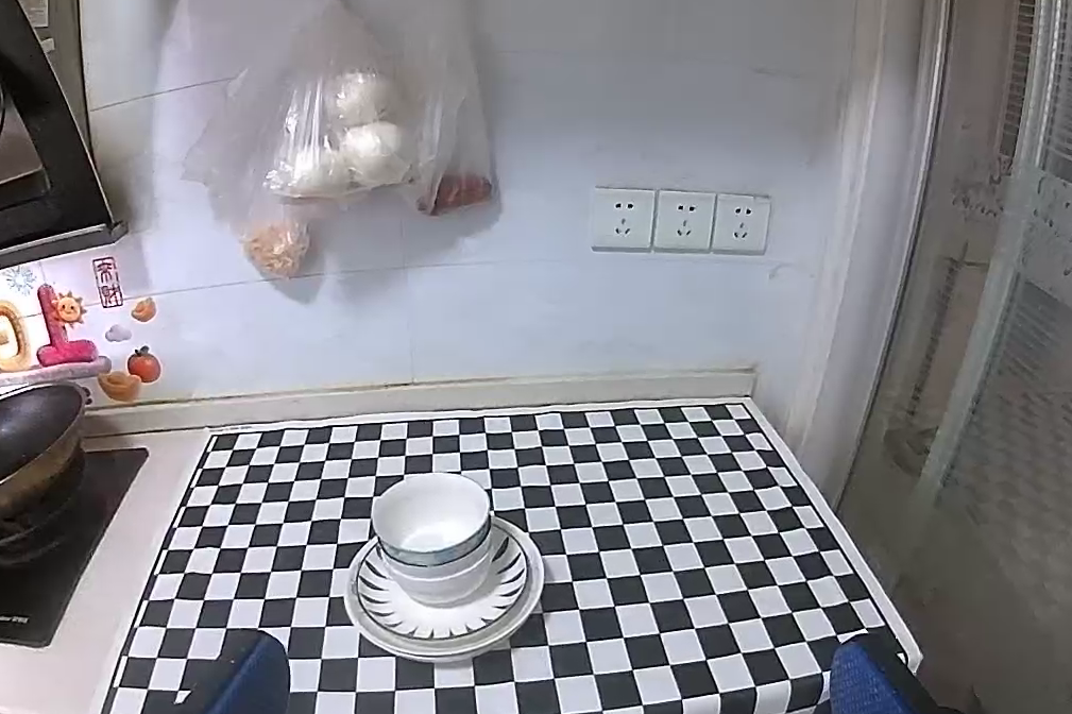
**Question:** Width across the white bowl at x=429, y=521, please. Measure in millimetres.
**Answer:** 123 mm

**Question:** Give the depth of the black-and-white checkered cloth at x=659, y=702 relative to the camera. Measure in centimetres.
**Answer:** 64 cm

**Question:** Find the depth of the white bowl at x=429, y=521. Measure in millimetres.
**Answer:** 681 mm

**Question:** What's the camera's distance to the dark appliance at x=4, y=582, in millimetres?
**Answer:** 678 mm

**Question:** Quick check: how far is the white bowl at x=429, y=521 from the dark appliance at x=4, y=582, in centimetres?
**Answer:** 67 cm

